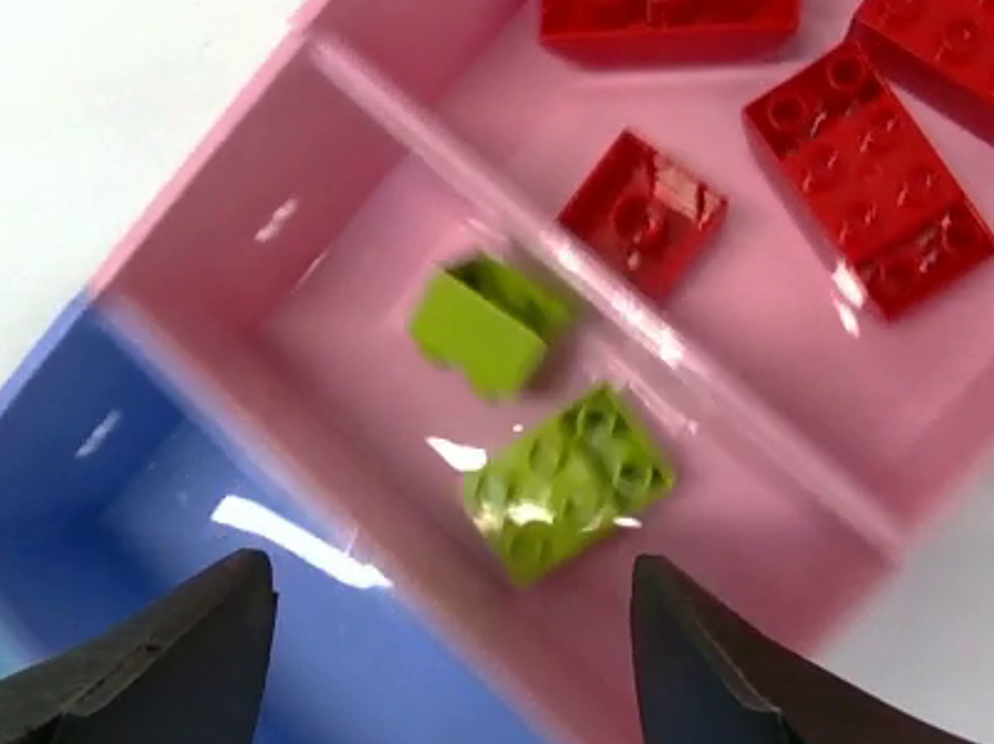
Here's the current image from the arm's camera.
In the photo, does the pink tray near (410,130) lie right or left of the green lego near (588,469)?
left

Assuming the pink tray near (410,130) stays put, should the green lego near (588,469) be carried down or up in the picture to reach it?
up

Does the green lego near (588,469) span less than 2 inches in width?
yes

